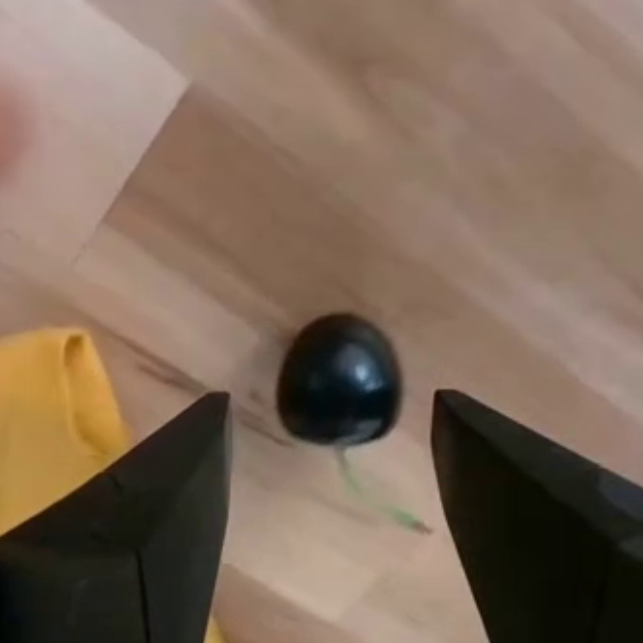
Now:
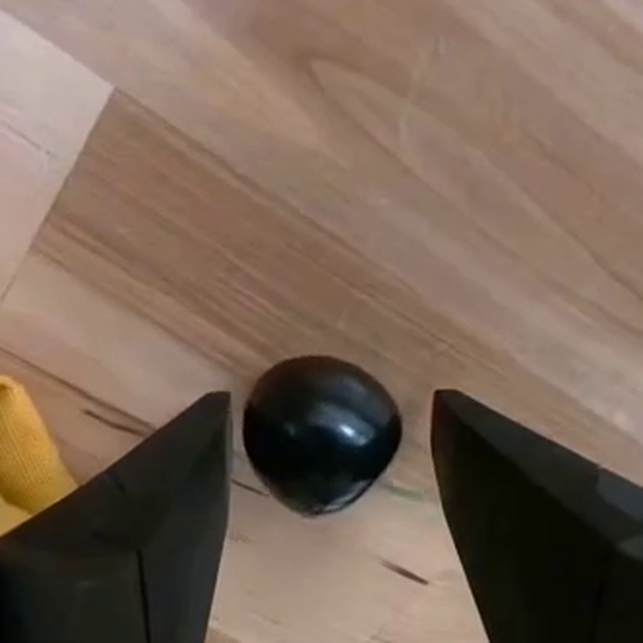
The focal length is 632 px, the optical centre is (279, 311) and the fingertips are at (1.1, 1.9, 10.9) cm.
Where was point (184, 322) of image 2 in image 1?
[231, 287]
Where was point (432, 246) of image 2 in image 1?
[453, 230]
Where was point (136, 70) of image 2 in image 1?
[212, 68]
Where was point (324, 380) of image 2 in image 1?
[346, 337]
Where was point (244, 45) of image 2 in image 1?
[307, 52]
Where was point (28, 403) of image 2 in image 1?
[95, 355]
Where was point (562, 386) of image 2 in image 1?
[558, 357]
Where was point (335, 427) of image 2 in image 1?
[359, 380]
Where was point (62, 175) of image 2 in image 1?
[138, 155]
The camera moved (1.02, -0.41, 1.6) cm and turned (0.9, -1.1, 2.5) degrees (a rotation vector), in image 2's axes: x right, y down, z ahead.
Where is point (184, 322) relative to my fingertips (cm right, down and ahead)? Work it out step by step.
Match in image 1: (231, 287)
Lens distortion: small
With the camera's turn undone = (231, 287) rotated by (-0.9, 1.1, -2.5) degrees = (242, 299)
Disparity in x = 242 - 184 = 58 px
Pixels from centre = 242 - 279 = -37 px
Depth = (focal length * move right - pixels from centre * move ahead) / disparity = (632 * 1.02 - (-37) * 1.6) / 58 = (644.64 - (-59.2)) / 58 = 703.84 / 58 = 12.1 cm
Right of the camera = (x - centre x) * depth / focal length = (184 - 279) * 12.1 / 632 = -1.8 cm
Down from the camera = (y - centre y) * depth / focal length = (322 - 311) * 12.1 / 632 = 0.2 cm
Offset = (right, down, depth) - fingertips = (-1.8, 0.2, 12.1) - (1.1, 1.9, 10.9) = (-2.9, -1.7, 1.2) cm
Would the fingertips close on that exact spot? no
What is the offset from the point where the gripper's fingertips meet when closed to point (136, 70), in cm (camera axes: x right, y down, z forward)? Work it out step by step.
Match in image 1: (212, 68)
Lens distortion: small
With the camera's turn undone = (212, 68) rotated by (-0.9, 1.1, -2.5) degrees = (214, 83)
Disparity in x = 214 - 136 = 78 px
Pixels from centre = 214 - 279 = -65 px
Depth = (focal length * move right - pixels from centre * move ahead) / disparity = (632 * 1.02 - (-65) * 1.6) / 78 = (644.64 - (-104)) / 78 = 748.64 / 78 = 9.6 cm
Right of the camera = (x - centre x) * depth / focal length = (136 - 279) * 9.6 / 632 = -2.2 cm
Down from the camera = (y - centre y) * depth / focal length = (70 - 311) * 9.6 / 632 = -3.7 cm
Offset = (right, down, depth) - fingertips = (-2.2, -3.7, 9.6) - (1.1, 1.9, 10.9) = (-3.3, -5.6, -1.3) cm
Would the fingertips close on that exact spot? no
